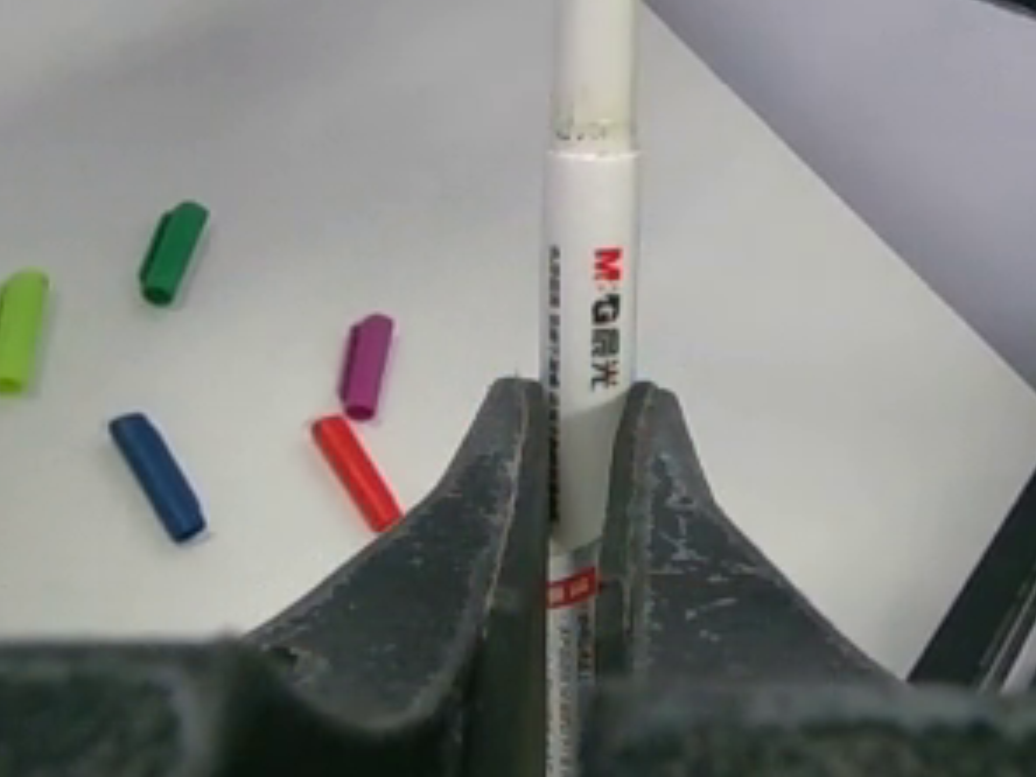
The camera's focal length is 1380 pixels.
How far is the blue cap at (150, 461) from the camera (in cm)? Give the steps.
Real span ≈ 4.4 cm
Edge pixels: (123, 414), (195, 538)
Span in pixels = √((195 - 123)² + (538 - 414)²) = 143 px
Depth = focal length × real span / span in pixels = 1380 × 4.4 / 143 = 42.5 cm
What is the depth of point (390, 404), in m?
0.479
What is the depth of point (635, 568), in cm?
9.5
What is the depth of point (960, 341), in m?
0.704
